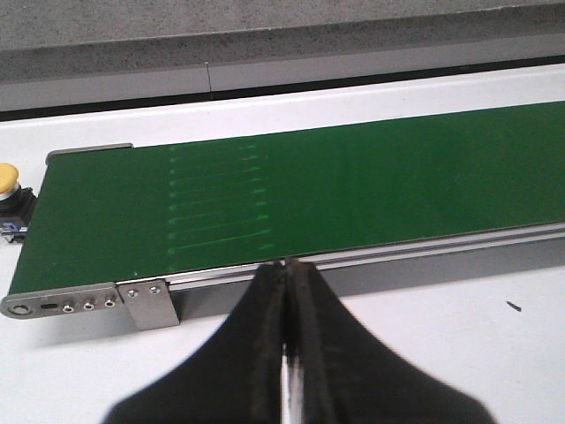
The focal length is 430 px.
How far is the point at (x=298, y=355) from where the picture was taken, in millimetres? 89 mm
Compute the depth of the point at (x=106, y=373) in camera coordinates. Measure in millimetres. 337 mm
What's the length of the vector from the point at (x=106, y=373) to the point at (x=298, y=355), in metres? 0.303 m
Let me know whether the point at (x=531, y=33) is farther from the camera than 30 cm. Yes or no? yes
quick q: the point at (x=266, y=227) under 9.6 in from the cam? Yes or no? no
